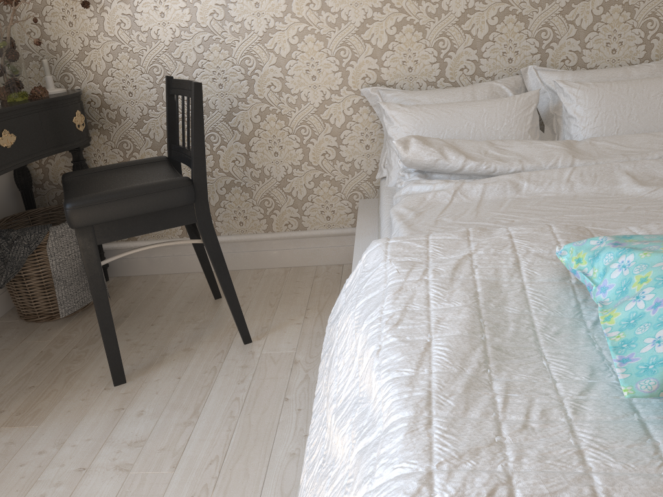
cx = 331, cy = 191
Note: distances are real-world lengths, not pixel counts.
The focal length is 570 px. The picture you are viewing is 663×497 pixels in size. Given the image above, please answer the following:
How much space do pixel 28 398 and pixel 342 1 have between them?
1677mm

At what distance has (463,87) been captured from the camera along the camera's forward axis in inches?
81.1

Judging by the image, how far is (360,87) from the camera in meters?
2.21

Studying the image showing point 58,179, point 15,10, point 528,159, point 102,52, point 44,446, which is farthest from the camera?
point 58,179

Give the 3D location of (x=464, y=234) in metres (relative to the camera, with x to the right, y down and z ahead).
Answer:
(0.27, 0.09, 1.15)

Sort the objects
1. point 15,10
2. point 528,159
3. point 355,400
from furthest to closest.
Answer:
point 15,10, point 528,159, point 355,400

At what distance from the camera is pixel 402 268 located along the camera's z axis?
1.05 metres

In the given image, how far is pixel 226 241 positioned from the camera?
242 centimetres

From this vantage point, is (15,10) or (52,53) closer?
(15,10)

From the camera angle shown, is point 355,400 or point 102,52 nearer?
point 355,400

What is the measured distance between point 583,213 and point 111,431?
134 centimetres

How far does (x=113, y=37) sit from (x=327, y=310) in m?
1.34

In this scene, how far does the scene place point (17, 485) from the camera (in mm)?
1359

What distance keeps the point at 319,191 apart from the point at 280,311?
533mm

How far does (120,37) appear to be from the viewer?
7.30 feet

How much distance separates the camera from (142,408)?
5.25 feet

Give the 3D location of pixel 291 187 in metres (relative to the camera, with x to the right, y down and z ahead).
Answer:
(-0.17, -0.01, 2.35)

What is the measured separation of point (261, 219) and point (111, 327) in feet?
2.82

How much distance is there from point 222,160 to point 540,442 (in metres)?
1.87

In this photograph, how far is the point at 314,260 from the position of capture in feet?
7.94

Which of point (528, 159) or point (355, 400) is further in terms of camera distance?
point (528, 159)

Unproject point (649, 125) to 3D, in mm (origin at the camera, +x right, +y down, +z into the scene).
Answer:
(1010, -209, 1813)

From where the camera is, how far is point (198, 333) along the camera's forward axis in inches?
77.6
